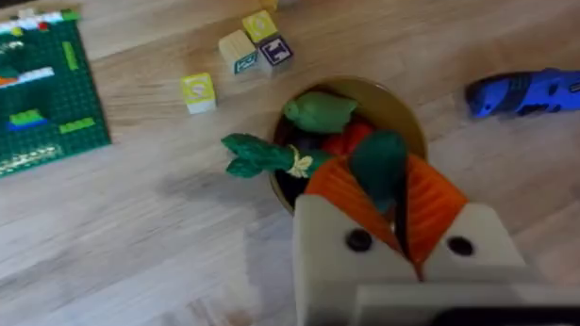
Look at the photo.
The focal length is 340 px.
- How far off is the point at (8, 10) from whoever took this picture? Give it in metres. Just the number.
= 0.382
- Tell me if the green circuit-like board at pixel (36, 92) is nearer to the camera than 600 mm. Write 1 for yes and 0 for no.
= 1
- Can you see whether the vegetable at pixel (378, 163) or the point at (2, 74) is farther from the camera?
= point at (2, 74)
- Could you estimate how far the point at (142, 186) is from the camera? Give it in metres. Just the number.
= 0.350
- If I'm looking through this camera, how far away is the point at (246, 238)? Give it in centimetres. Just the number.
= 35.2
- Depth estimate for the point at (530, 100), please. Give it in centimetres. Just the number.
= 42.7
